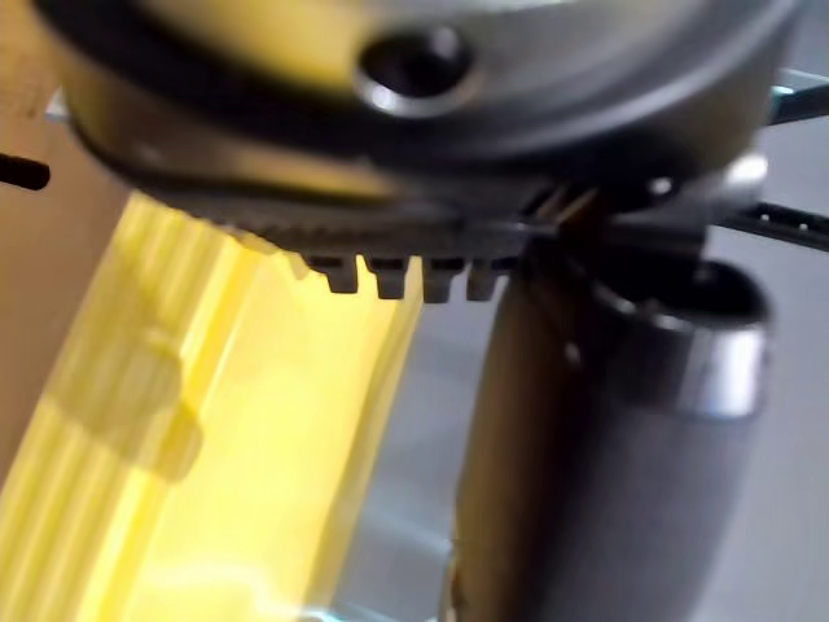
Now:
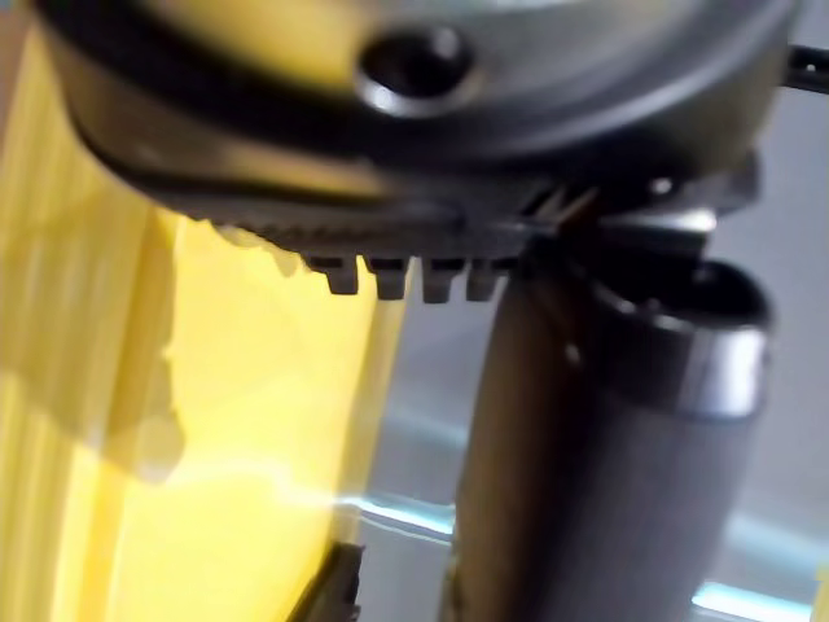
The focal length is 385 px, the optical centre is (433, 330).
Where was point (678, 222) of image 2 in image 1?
moved
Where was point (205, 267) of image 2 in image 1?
[240, 384]
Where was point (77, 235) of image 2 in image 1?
[158, 369]
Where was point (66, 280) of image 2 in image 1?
[142, 403]
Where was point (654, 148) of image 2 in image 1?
on the gripper
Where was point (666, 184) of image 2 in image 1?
on the gripper
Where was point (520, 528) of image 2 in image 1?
on the gripper
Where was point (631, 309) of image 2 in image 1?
on the gripper
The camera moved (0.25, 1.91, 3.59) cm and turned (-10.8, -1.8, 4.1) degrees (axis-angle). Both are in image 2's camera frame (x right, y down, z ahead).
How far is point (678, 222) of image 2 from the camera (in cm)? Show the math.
Same point in image 1: it moved, so can't triangulate
Estimated depth ≈ 5.3 cm
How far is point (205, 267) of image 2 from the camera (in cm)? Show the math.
Same point in image 1: (240, 384)
Lens distortion: small
Corrected for the turn = (240, 384) rotated by (10.8, 1.8, -4.1) degrees = (259, 324)
Parallax in y = 324 - 267 = 57 px
Pixels from centre = 324 - 330 = -6 px
Depth = (focal length × move down - pixels from centre × move ahead) / parallax = (385 × 1.91 - (-6) × 3.59) / 57 = (735.35 - (-21.54)) / 57 = 756.89 / 57 = 13.3 cm
